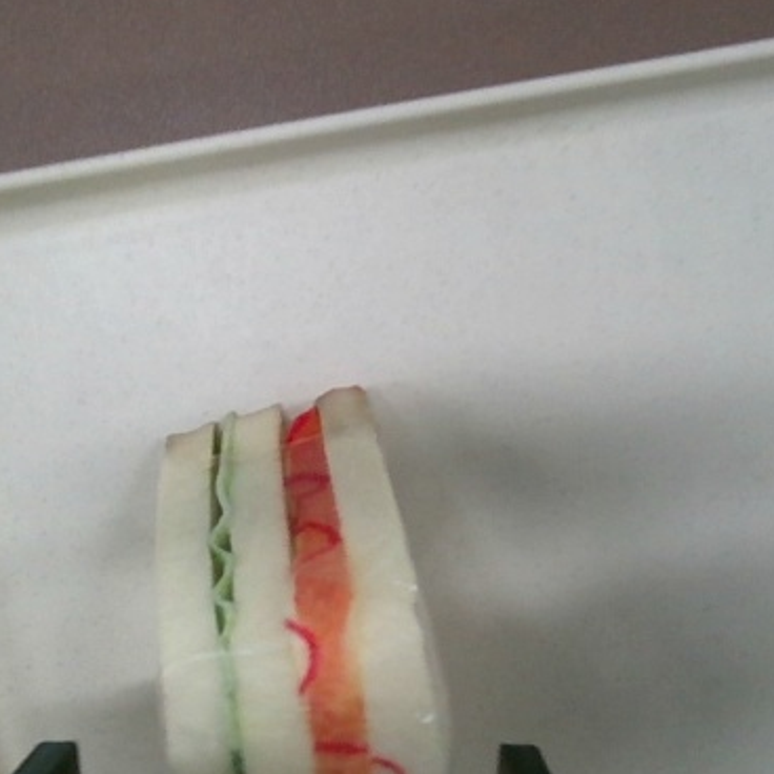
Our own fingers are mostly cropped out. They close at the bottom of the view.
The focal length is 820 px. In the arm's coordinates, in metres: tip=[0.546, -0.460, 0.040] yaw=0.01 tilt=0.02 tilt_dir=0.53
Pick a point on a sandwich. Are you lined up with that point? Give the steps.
Sandwich: at (297, 661)
Where the gripper would land: (294, 764)
Gap right in the image ≈ 0.001 m
Gap up in the image ≈ 0.028 m
Image right, in the arm's axes = (cos(yaw), sin(yaw)) = (cos(0.01), sin(0.01)) = (1.000, 0.010)
Image up, in the arm's axes = (-sin(yaw), cos(yaw)) = (-0.010, 1.000)
Move = gap right * image right + gap up * image up = 0.001 * (1.000, 0.010) + 0.028 * (-0.010, 1.000) = (0.001, 0.028) m
Goal = tip + move = (0.546, -0.460) + (0.001, 0.028) = (0.547, -0.432) m
Distance to move = sqrt(0.001^2 + 0.028^2) = 0.028 m
Lined up (within 0.02 m)? 0.028 >= 0.02, so no
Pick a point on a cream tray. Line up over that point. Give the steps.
Cream tray: at (686, 367)
Where the gripper would land: (294, 764)
Gap right in the image ≈ 0.091 m
Gap up in the image ≈ 0.077 m
Image right, in the arm's axes = (cos(yaw), sin(yaw)) = (cos(0.01), sin(0.01)) = (1.000, 0.010)
Image up, in the arm's axes = (-sin(yaw), cos(yaw)) = (-0.010, 1.000)
Move = gap right * image right + gap up * image up = 0.091 * (1.000, 0.010) + 0.077 * (-0.010, 1.000) = (0.090, 0.078) m
Goal = tip + move = (0.546, -0.460) + (0.090, 0.078) = (0.636, -0.382) m
Distance to move = sqrt(0.090^2 + 0.078^2) = 0.119 m
Lined up before the move (within 0.02 m)? 0.119 >= 0.02, so no
